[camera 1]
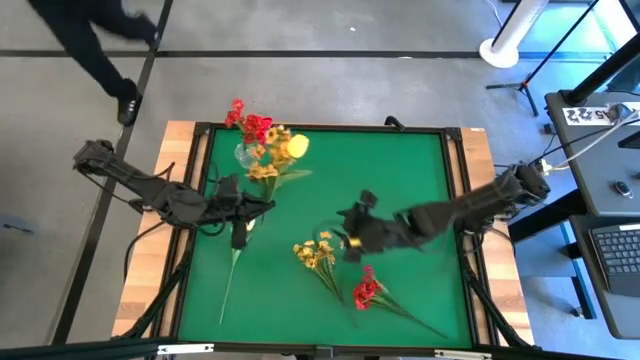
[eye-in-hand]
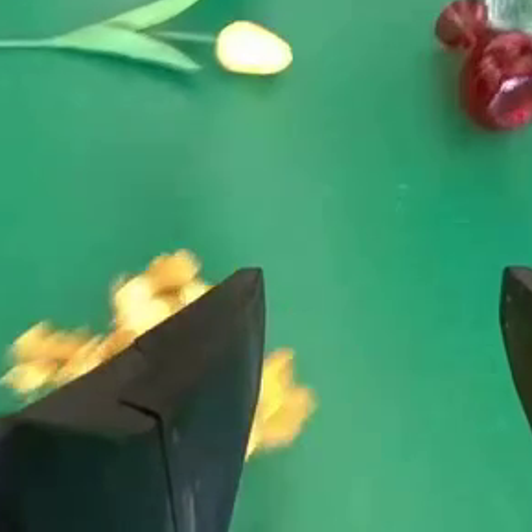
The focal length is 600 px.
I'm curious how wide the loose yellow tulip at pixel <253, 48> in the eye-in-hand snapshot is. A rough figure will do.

36 millimeters.

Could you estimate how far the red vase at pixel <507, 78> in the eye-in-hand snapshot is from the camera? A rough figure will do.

402 millimeters.

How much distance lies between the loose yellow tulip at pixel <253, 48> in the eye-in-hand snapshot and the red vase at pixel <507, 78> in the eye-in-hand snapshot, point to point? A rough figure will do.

176 millimeters.

